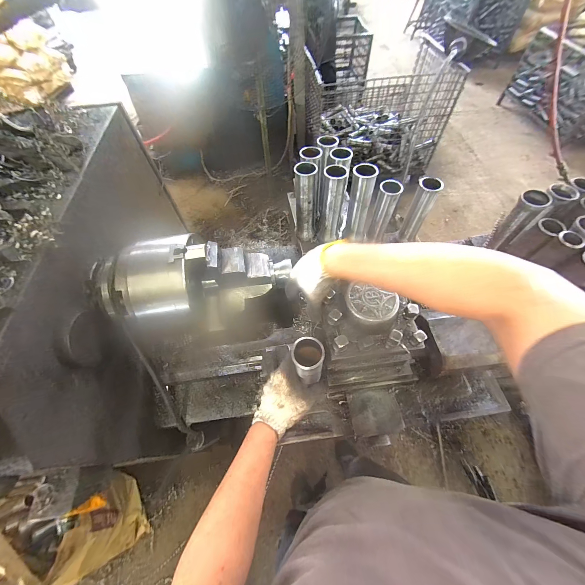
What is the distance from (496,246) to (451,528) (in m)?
0.718

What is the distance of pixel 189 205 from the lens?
2.140 meters

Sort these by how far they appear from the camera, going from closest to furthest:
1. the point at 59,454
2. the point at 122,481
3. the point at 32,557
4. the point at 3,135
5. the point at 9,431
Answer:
the point at 9,431 → the point at 59,454 → the point at 3,135 → the point at 32,557 → the point at 122,481

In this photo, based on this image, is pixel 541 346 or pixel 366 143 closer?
pixel 541 346

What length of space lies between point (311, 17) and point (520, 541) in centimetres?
286.3

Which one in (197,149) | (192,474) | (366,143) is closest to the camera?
(192,474)

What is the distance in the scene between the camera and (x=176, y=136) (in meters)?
2.018

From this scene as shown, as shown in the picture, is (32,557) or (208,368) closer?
(208,368)

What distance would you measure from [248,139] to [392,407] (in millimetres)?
2325

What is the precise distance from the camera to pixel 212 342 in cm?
62.4

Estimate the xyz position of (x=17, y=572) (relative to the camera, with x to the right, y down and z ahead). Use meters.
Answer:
(-0.709, 0.722, 0.645)

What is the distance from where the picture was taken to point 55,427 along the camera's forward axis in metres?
0.365

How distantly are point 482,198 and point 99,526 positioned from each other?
2783mm

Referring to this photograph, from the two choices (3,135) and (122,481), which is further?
(122,481)

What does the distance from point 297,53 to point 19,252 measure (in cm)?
200.6

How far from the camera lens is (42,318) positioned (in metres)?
0.363

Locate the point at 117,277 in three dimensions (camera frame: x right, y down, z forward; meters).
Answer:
(-0.298, -0.025, 0.427)

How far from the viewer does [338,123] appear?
1.904 m

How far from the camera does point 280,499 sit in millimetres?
1141

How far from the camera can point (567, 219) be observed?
596 mm

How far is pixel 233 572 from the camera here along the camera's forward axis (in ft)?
0.963

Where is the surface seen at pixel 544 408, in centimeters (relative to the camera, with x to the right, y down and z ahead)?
(20.9, 9.6, 20.7)

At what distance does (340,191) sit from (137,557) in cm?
156.3
